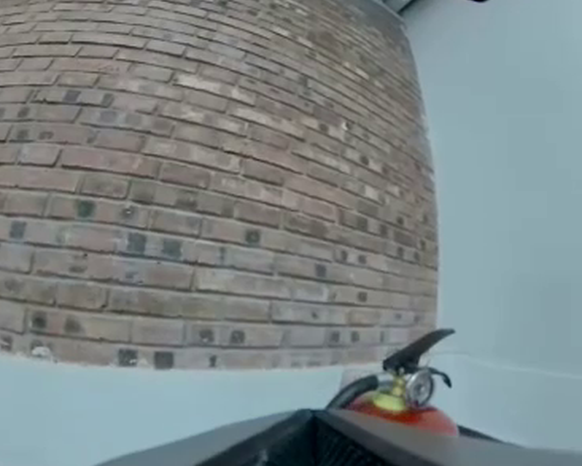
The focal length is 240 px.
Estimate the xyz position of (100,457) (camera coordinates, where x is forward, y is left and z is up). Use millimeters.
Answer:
(269, 397, -418)

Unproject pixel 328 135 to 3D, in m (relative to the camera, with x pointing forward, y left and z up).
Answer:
(0.763, -0.115, 0.311)

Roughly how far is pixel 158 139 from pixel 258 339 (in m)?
0.528

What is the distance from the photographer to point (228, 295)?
1.678ft

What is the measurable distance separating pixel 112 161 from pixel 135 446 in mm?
610

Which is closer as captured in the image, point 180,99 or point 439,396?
point 180,99

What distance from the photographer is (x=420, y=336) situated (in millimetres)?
761

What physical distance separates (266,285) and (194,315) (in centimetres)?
17.9

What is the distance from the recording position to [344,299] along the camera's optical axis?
64.5cm

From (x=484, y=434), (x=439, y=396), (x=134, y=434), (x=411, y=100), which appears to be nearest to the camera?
(x=134, y=434)

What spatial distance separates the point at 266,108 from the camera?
2.245 feet

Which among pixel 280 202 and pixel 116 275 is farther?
pixel 280 202

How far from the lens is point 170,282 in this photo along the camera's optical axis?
46.6 centimetres

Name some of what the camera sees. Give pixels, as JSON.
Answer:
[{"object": "extinguisher", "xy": [411, 406]}]

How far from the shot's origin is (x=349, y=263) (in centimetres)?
68.1

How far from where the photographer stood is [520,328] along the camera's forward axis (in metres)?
0.551

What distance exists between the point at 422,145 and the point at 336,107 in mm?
482

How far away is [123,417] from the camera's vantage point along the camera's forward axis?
327 millimetres
